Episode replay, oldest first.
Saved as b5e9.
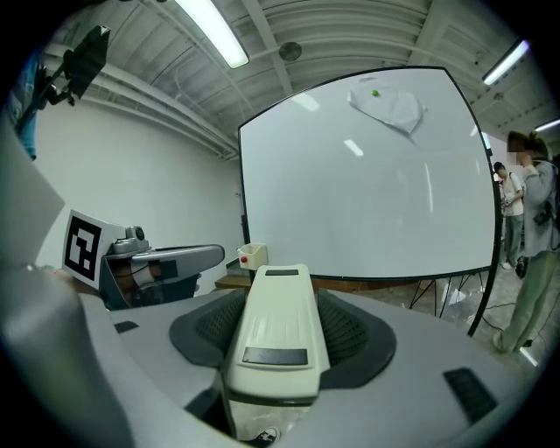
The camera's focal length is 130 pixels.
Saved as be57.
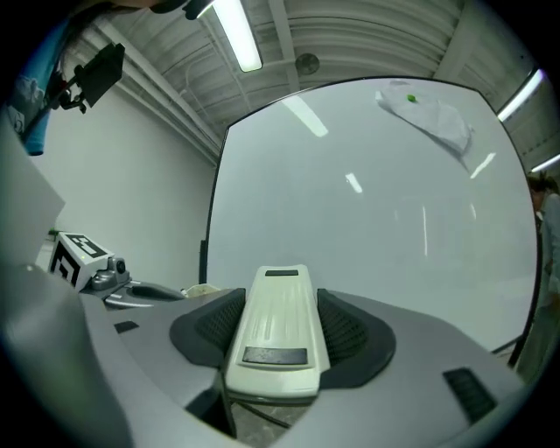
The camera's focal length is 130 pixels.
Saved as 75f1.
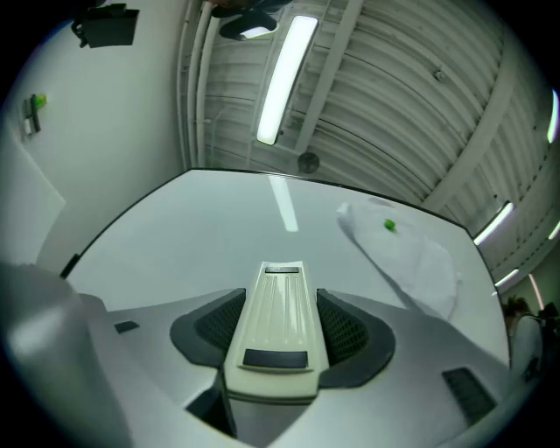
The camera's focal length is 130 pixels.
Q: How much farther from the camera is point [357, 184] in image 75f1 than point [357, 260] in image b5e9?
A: 3.2 ft
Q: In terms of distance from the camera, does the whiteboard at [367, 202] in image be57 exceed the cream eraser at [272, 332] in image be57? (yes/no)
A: yes
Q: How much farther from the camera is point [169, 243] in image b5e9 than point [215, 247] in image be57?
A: 3.2 ft
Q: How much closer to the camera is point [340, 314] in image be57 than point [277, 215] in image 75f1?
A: 0.7 ft
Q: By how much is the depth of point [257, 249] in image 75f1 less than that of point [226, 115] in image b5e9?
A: 4.8 ft
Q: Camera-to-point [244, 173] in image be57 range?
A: 1.5 ft
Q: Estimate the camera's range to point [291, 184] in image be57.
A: 1.2 ft
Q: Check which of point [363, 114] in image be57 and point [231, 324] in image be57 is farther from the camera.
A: point [363, 114] in image be57
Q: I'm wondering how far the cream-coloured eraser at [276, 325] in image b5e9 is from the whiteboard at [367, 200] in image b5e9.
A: 1.7 ft
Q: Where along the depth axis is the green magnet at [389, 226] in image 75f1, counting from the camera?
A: 0.8 ft
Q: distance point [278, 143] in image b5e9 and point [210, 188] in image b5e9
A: 6.6 ft
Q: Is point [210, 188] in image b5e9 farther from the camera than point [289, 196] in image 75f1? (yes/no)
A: yes
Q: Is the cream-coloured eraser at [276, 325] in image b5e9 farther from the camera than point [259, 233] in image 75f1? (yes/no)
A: no
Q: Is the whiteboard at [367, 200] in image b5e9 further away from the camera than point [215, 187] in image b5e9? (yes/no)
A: no
